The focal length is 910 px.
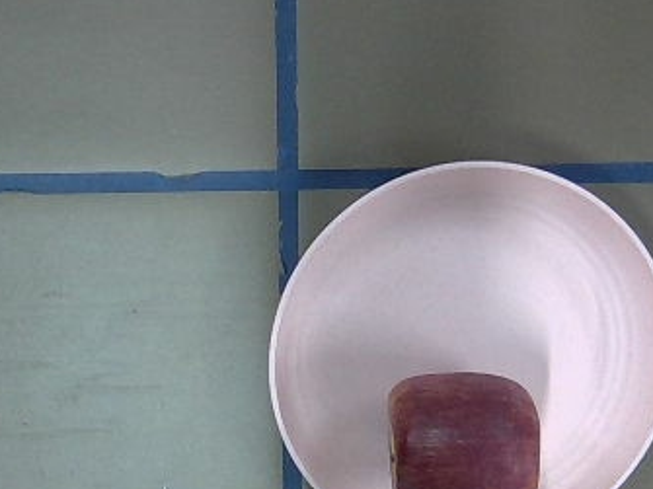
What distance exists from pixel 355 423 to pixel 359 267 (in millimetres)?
81

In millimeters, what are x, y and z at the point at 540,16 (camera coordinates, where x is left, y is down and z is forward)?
(-101, -107, 445)

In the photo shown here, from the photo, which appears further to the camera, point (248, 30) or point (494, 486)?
point (248, 30)

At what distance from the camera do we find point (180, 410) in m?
0.465

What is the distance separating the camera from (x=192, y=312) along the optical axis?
0.459 metres

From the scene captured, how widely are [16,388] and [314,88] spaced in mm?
213

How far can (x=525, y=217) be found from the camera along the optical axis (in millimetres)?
448

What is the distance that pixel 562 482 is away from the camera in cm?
46.2

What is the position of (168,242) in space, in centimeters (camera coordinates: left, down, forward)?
(7.8, -0.1, 45.3)

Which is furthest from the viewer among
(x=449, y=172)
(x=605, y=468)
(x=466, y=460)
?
(x=605, y=468)

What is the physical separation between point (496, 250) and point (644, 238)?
0.248ft

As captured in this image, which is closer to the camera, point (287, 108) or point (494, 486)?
point (494, 486)

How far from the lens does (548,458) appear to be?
46.7 centimetres

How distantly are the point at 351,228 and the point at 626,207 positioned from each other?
0.459ft

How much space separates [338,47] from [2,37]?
0.158 meters

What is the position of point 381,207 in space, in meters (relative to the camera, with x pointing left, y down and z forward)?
(-0.026, -0.017, 0.434)

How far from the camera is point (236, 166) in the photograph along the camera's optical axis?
0.450m

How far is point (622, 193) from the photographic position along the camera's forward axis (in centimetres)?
45.8

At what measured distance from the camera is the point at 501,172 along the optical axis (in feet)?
1.405

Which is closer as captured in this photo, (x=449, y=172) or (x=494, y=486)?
(x=494, y=486)

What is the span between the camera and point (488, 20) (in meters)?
0.445

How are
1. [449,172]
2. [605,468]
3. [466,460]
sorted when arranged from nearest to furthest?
[466,460] → [449,172] → [605,468]

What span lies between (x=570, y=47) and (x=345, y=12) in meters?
0.108
